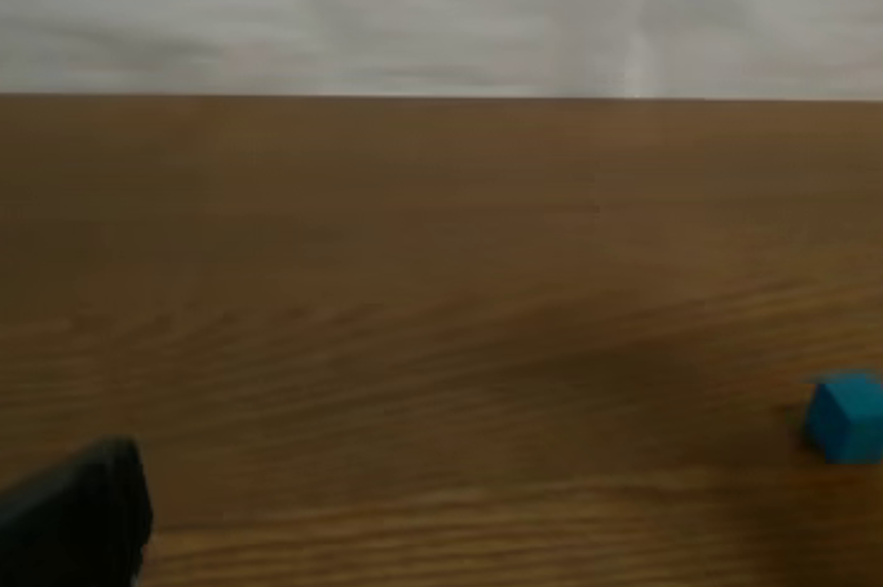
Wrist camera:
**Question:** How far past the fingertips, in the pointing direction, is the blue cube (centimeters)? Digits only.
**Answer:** 20.0

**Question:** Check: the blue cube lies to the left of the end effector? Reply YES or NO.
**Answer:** NO

